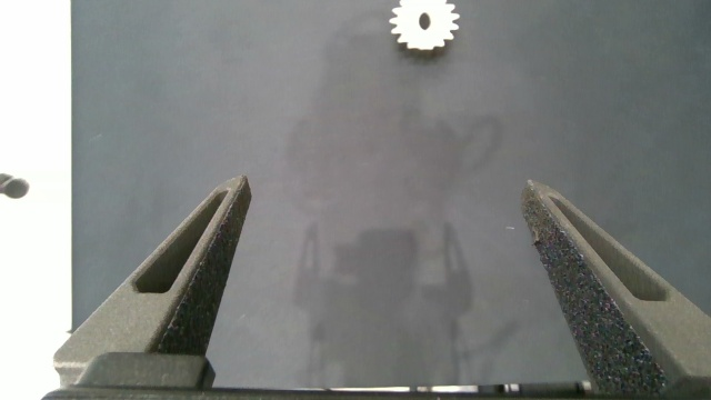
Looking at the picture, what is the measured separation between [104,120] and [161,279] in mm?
278

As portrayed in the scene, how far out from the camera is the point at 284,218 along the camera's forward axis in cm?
27.8

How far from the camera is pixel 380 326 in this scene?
0.268 meters

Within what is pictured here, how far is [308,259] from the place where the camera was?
275 mm

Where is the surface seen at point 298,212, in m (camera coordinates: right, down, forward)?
(-0.044, 0.010, 0.278)

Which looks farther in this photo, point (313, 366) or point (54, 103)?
point (54, 103)

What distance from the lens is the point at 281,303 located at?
0.274 metres

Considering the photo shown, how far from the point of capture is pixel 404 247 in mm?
270

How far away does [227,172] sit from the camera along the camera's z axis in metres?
0.284

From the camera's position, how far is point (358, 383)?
0.266 metres

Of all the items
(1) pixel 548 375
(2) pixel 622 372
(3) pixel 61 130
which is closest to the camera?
(2) pixel 622 372

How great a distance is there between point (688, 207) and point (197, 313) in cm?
32.9

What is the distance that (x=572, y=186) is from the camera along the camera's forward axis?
0.265 metres

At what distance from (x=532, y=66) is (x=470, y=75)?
0.047m

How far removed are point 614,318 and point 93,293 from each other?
340mm

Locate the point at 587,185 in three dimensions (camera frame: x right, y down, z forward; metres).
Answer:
(0.171, -0.011, 0.264)

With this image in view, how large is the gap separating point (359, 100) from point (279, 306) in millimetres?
170

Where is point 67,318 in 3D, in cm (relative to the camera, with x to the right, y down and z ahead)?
(-23.0, 9.5, 28.5)

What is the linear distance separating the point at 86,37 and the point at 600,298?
39.2cm

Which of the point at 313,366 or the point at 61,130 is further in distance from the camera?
the point at 61,130

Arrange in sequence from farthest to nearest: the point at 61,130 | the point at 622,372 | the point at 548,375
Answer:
1. the point at 61,130
2. the point at 548,375
3. the point at 622,372

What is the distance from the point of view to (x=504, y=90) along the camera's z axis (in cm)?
27.3
